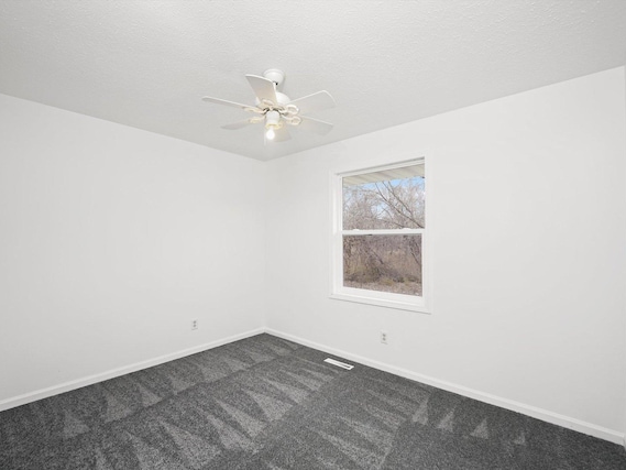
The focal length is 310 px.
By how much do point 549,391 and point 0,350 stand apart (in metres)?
4.32

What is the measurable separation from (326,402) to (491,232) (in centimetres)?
199

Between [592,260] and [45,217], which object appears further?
[45,217]

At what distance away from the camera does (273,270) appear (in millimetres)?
4474

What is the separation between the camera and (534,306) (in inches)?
94.7

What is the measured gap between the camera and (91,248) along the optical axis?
2999 millimetres

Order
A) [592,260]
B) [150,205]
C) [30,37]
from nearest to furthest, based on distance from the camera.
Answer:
1. [30,37]
2. [592,260]
3. [150,205]

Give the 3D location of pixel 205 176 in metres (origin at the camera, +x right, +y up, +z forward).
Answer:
(-1.36, 0.73, 3.92)

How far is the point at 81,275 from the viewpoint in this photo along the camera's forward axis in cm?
294

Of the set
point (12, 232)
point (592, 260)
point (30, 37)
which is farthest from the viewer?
point (12, 232)

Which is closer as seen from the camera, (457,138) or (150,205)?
(457,138)

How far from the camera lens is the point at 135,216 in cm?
330

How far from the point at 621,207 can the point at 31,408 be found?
465 centimetres

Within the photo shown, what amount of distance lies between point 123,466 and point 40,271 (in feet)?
5.99

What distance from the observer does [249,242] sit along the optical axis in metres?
4.41

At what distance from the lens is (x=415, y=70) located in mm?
2151

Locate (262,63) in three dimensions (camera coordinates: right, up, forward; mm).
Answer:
(-328, 1116, 2023)

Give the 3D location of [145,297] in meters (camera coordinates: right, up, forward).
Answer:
(-1.82, -0.68, 3.38)

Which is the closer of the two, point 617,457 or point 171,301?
point 617,457

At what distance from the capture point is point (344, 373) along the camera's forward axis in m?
3.17

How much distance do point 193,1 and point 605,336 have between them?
3266 millimetres

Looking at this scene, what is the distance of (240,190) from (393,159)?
2.15m

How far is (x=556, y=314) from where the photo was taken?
7.61 ft
